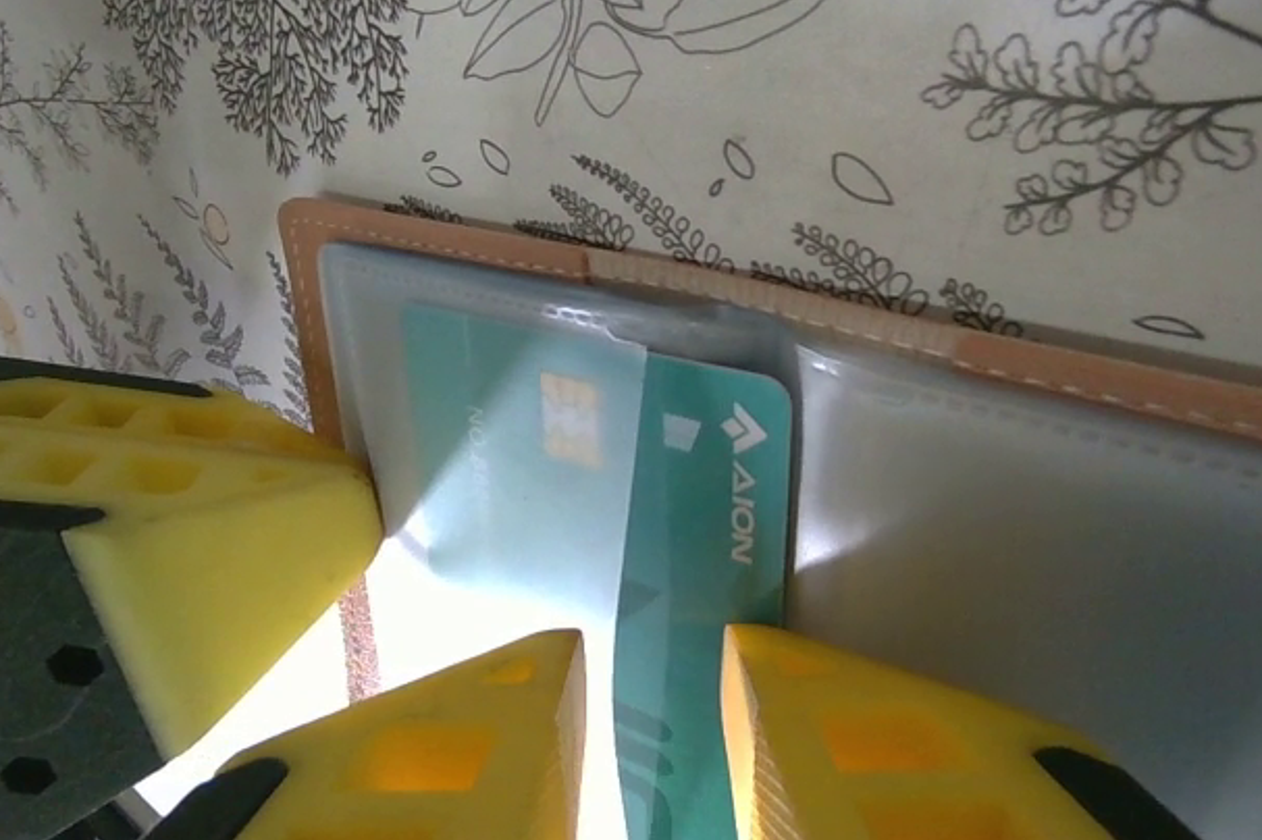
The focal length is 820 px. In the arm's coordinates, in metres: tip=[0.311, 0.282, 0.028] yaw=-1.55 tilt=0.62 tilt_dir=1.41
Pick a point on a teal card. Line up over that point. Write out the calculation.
Teal card: at (693, 483)
Spot straight below the gripper: (701, 621)
Offset right in the picture ≈ -0.001 m
Offset up in the picture ≈ 0.019 m
Picture right, in the arm's axes = (cos(yaw), sin(yaw)) = (cos(-1.55), sin(-1.55)) = (0.021, -1.000)
Picture up, in the arm's axes = (-sin(yaw), cos(yaw)) = (1.000, 0.021)
Move = offset right · picture right + offset up · picture up = -0.001 · (0.021, -1.000) + 0.019 · (1.000, 0.021) = (0.019, 0.001) m
New position = tip + move = (0.311, 0.282) + (0.019, 0.001) = (0.330, 0.283) m
Distance to move = √(0.019² + 0.001²) = 0.019 m
Lined up before moving (within 0.02 m)? 0.019 < 0.02, so yes
